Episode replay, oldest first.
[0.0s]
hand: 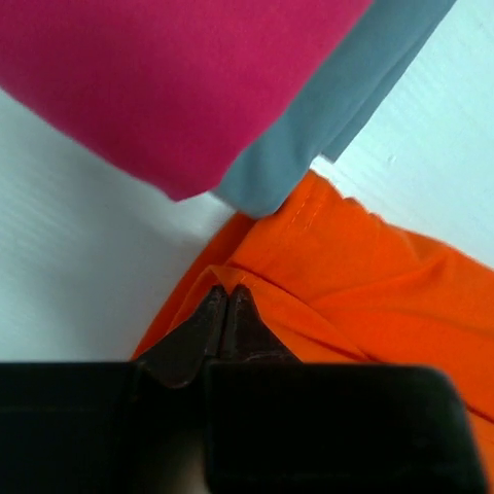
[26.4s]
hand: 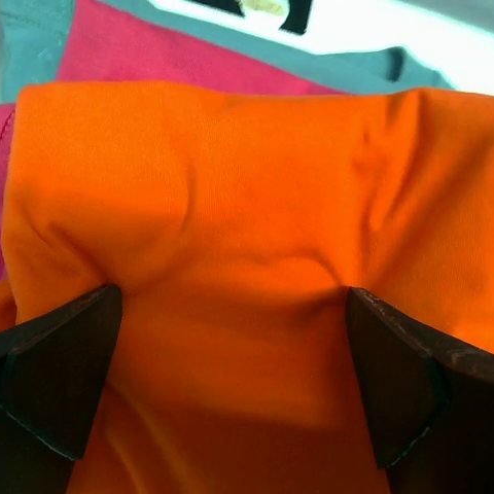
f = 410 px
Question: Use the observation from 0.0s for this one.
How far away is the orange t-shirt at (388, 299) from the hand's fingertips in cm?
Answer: 9.1 cm.

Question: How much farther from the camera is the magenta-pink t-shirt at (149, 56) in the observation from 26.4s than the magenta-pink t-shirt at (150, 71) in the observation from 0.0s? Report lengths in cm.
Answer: 5.5 cm.

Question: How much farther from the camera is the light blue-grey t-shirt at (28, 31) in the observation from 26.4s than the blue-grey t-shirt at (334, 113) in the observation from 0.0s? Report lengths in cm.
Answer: 4.8 cm.

